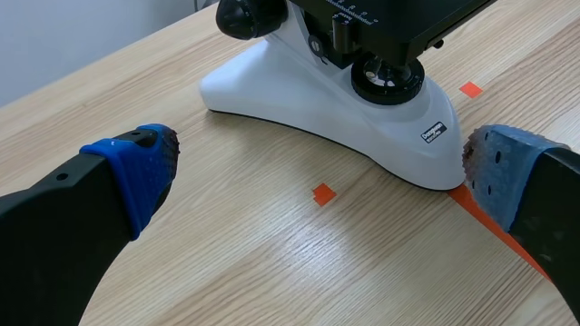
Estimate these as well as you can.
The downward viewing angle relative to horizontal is 55 deg.
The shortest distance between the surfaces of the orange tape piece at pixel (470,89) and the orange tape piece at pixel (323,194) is 19.7 cm.
